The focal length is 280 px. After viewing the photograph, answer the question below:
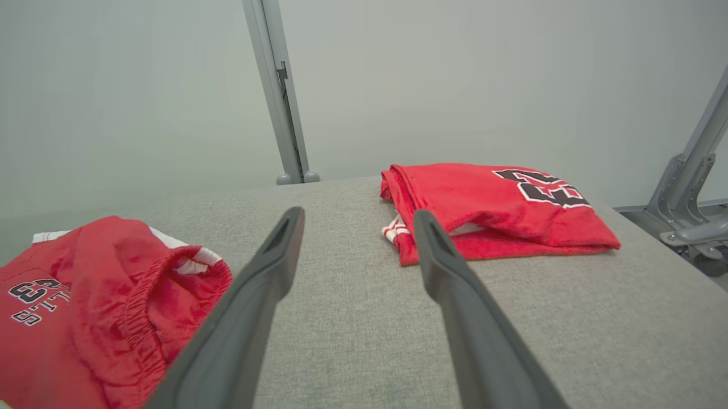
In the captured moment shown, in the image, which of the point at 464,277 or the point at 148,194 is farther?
the point at 148,194

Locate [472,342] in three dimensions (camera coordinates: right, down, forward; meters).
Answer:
(0.026, 0.033, 0.063)

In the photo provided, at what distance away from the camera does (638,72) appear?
58.7 centimetres

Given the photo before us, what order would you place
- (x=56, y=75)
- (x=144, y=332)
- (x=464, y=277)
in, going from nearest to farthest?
(x=464, y=277)
(x=144, y=332)
(x=56, y=75)

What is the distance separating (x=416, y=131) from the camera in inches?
25.75

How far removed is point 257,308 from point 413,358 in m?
0.147

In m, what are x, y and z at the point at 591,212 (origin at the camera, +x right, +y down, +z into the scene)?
(0.227, 0.011, 0.265)

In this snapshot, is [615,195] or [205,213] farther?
[615,195]

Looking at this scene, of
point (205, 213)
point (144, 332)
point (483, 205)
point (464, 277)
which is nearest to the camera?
point (464, 277)

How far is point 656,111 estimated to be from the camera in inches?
25.04

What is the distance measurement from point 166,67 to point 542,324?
2.434 ft

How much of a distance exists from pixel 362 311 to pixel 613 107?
79.4 cm

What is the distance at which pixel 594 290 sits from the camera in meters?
0.215

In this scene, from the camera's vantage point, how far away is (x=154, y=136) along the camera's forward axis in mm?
631

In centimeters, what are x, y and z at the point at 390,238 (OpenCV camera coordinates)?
(2.8, 3.6, 26.6)

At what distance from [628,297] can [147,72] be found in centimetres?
82.0

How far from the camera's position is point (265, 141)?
653 mm

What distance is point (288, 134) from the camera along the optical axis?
2.137ft

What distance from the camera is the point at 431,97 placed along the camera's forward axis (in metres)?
0.613

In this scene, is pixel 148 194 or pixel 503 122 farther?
pixel 148 194

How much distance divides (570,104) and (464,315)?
2.516 feet

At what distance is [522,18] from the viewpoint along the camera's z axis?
0.533 metres

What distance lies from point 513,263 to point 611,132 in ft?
2.238
